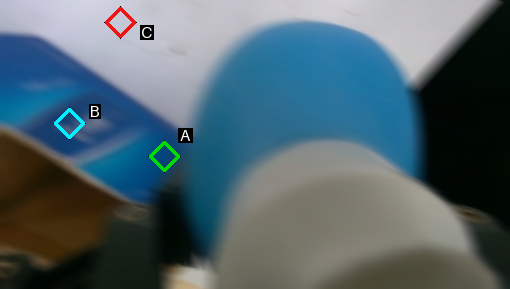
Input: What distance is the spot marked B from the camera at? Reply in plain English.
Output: The distance from the camera to the spot marked B is 199 millimeters.
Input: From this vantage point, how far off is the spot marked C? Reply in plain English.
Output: Relative to the camera, the spot marked C sits at a depth of 284 millimeters.
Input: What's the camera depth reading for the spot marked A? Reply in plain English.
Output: The spot marked A appears at a camera distance of 255 millimeters.
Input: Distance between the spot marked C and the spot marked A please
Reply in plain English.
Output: The estimated distance from the spot marked A to the spot marked C is 159 millimeters.
